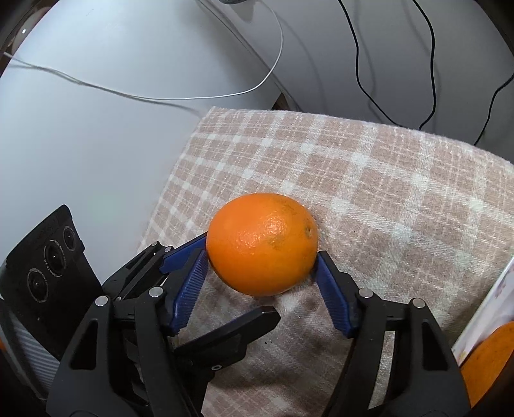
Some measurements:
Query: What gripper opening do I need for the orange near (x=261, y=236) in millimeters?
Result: 63 millimeters
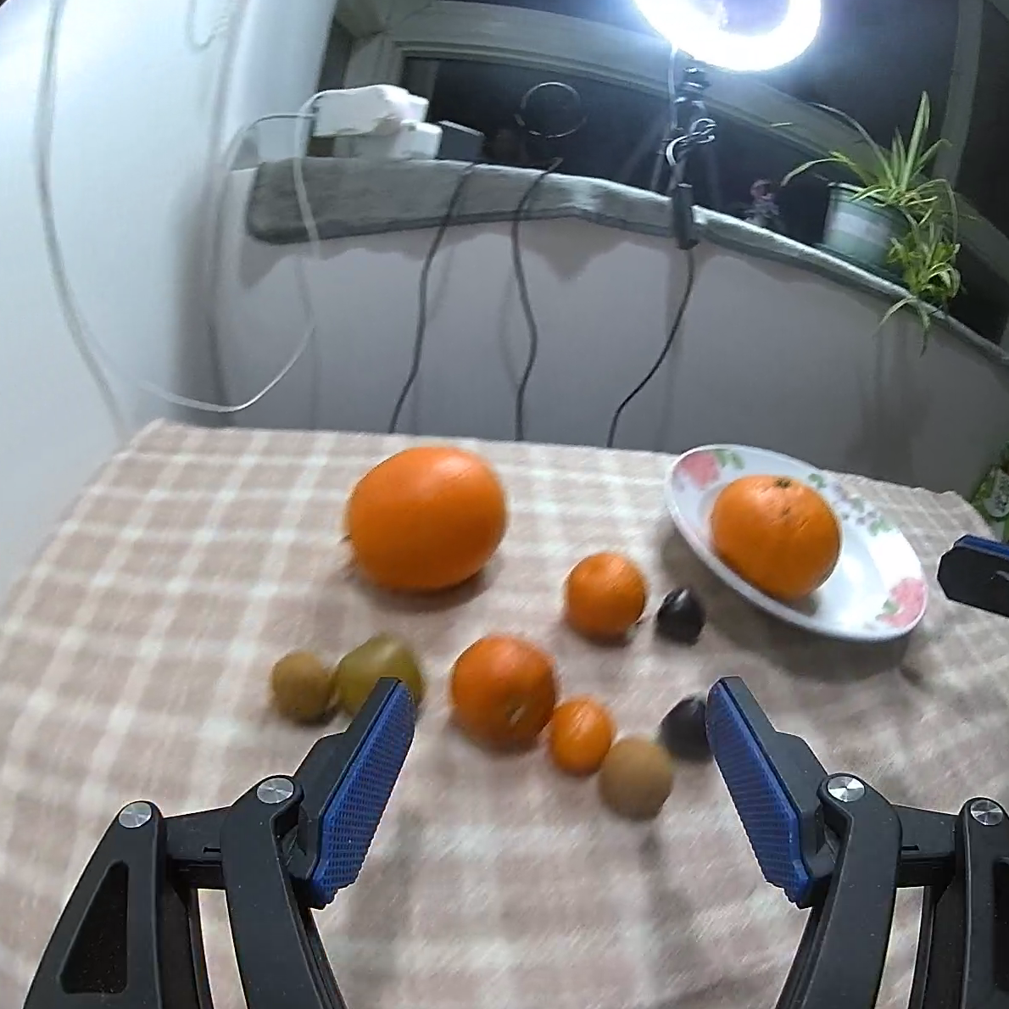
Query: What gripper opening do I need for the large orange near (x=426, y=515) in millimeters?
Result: 72 millimeters
